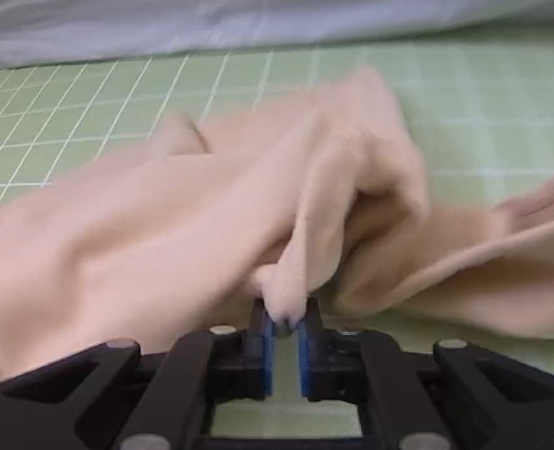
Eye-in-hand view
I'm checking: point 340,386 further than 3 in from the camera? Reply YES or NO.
YES.
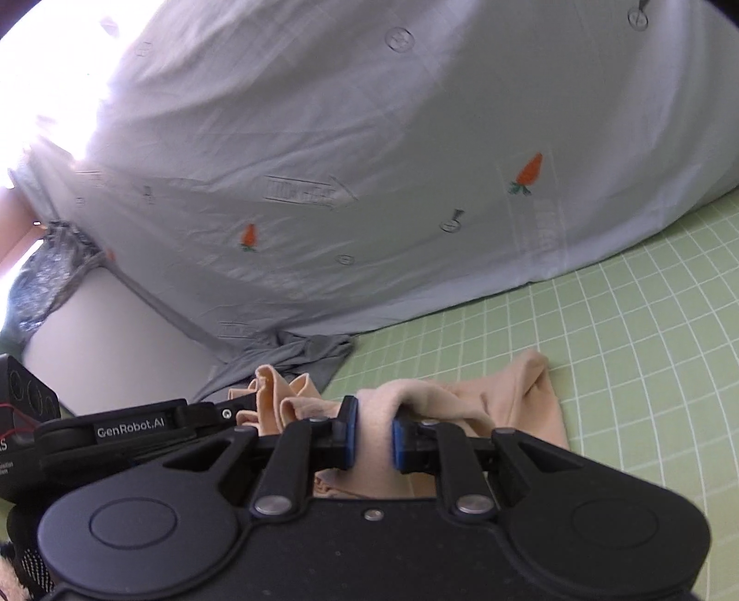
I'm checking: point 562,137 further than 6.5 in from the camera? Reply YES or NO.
YES.
